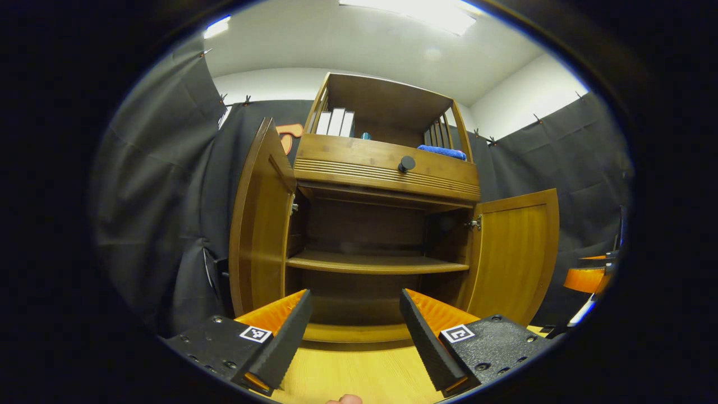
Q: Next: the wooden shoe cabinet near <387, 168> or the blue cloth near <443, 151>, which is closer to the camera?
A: It looks like the wooden shoe cabinet is nearer.
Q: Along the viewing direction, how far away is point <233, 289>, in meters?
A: 0.125 m from the camera.
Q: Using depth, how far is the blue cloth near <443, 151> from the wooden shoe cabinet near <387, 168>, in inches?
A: I get 9.4 in.
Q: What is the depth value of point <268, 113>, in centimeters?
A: Its depth is about 87.7 cm.
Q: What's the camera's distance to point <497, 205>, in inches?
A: Around 15.4 in.
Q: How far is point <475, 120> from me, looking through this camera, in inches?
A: Looks like 73.2 in.
